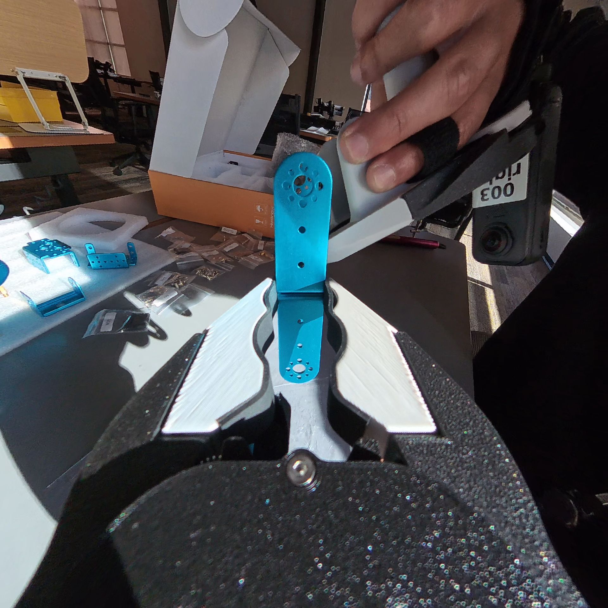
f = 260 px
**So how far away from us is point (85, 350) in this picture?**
approx. 26.2 cm

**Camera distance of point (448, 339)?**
approx. 35.5 cm

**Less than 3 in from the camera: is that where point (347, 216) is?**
no

